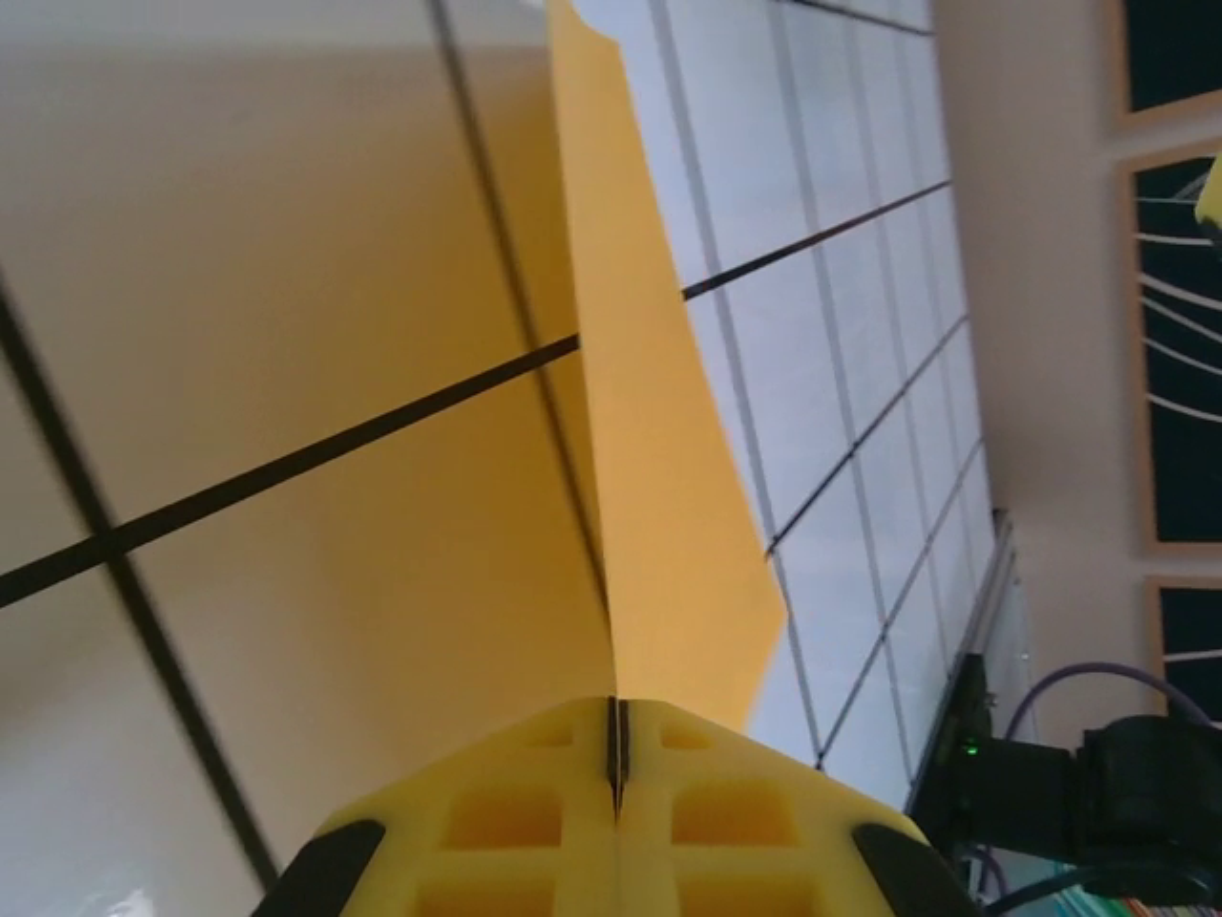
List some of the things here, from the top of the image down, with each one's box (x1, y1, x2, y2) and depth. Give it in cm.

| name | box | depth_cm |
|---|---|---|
| framed dark picture | [1121, 139, 1222, 552] | 57.5 |
| framed dark picture | [1146, 579, 1222, 722] | 65.5 |

